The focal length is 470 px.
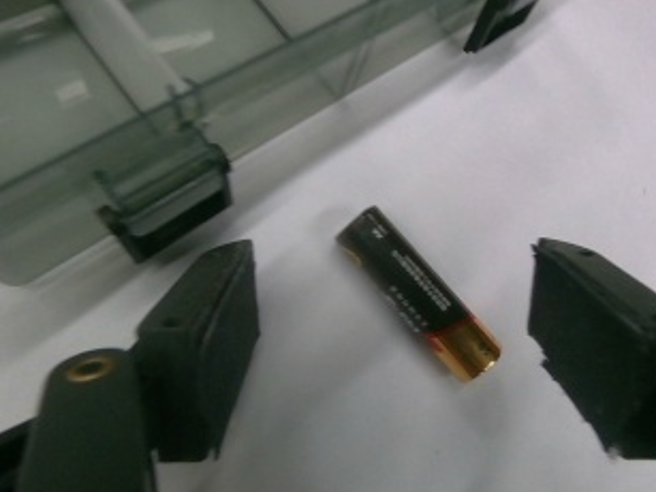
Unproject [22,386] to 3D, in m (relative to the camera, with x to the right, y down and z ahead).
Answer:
(-0.067, 0.031, 0.104)

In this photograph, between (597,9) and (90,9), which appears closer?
(90,9)

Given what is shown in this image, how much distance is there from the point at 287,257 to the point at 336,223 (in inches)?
0.66

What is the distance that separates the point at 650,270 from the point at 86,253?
0.17 meters

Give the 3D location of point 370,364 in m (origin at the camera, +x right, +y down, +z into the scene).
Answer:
(0.011, 0.031, 0.121)

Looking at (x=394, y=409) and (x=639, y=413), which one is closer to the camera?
(x=639, y=413)

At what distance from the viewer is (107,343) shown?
110 millimetres

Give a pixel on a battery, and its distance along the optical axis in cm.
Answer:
(419, 294), 11.3 cm

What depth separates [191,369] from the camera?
0.06m

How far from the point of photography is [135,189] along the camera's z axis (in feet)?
0.28

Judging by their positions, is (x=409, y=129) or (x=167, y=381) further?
(x=409, y=129)

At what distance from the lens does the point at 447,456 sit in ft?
0.39

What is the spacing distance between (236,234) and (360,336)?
0.04 meters

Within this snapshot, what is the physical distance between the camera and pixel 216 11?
0.451 ft

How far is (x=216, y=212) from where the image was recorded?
0.372ft

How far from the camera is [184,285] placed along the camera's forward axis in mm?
79

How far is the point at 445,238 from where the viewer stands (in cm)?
13.5

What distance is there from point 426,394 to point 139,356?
81 millimetres
